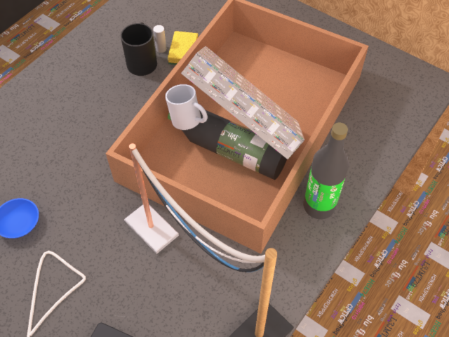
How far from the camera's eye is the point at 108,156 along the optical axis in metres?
1.328

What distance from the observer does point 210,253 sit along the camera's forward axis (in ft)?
3.662

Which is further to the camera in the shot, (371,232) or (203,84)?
(371,232)

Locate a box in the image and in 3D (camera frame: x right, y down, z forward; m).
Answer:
(244, 101), at (0.043, -0.143, 1.247)

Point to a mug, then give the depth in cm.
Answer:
[184,111], 134.5 cm

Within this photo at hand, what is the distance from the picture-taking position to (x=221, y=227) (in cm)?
131.6

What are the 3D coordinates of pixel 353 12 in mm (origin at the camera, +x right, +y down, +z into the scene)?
(368, -445, 1672)

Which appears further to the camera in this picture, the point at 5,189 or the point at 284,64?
the point at 284,64

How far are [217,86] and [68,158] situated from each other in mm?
458

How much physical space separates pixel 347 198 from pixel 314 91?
333 millimetres

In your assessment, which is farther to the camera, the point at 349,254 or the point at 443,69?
the point at 349,254

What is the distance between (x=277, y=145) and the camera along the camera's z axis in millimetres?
1269

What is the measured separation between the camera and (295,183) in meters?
1.341

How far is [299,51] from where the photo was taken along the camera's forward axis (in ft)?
5.325

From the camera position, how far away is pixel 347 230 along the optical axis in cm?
134.8

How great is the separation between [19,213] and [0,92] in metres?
0.392

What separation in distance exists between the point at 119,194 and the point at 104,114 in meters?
0.250

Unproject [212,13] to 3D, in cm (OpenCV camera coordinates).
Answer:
(-3.4, -46.1, 174.1)

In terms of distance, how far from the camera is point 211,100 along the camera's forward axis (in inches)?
61.23
